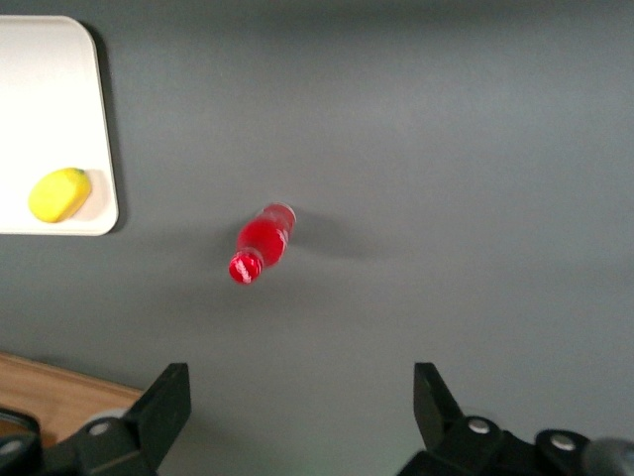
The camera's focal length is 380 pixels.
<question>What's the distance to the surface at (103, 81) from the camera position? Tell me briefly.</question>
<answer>About 46.9 cm from the camera.</answer>
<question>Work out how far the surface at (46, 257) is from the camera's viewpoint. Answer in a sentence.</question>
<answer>It's 53.4 cm away.</answer>
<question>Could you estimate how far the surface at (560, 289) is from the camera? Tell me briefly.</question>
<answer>52.1 cm from the camera.</answer>
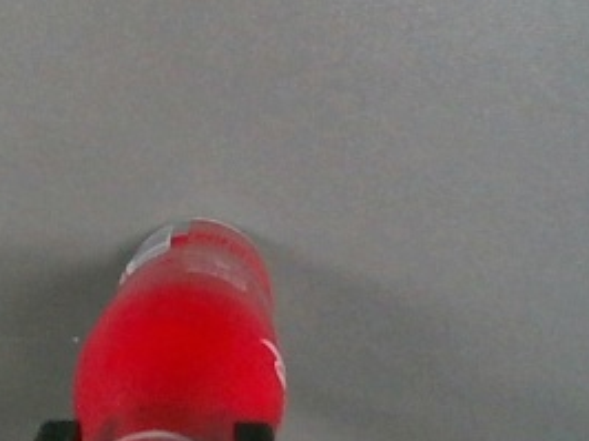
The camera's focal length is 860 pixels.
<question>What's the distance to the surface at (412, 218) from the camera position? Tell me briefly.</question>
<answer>About 31.3 cm from the camera.</answer>
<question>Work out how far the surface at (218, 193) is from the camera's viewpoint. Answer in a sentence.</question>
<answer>It's 30.6 cm away.</answer>
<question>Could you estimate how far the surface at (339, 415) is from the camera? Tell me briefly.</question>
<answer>32.2 cm from the camera.</answer>
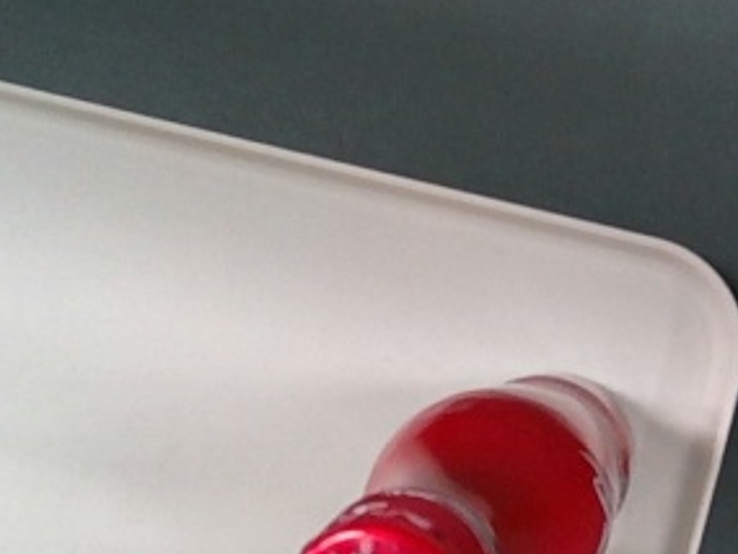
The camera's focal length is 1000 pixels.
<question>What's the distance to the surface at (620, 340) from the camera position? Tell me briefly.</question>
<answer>About 30.6 cm from the camera.</answer>
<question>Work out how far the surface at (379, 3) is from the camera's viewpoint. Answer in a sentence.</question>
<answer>It's 33.7 cm away.</answer>
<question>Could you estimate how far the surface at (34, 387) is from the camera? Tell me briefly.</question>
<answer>36.2 cm from the camera.</answer>
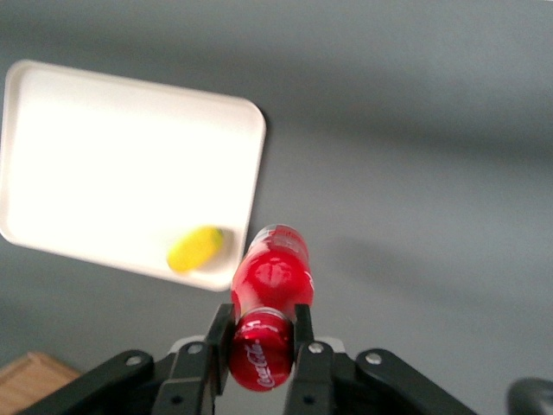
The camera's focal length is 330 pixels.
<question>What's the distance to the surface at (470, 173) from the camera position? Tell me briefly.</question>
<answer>About 43.8 cm from the camera.</answer>
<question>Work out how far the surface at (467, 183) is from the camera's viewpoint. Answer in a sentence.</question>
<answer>It's 44.0 cm away.</answer>
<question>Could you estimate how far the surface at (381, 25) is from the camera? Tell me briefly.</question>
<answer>42.8 cm from the camera.</answer>
